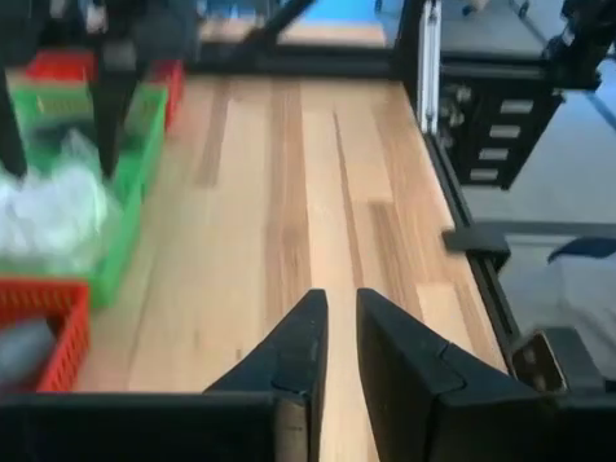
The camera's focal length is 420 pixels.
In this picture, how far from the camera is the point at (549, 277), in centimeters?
It's about 64.7 cm away.
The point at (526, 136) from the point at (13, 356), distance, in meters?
approx 0.675 m
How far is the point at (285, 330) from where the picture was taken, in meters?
0.078 m.
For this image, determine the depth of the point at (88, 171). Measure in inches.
Approximately 12.8 in.
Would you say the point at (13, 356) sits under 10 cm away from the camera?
no
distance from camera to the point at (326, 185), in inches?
Depth: 16.9 in.
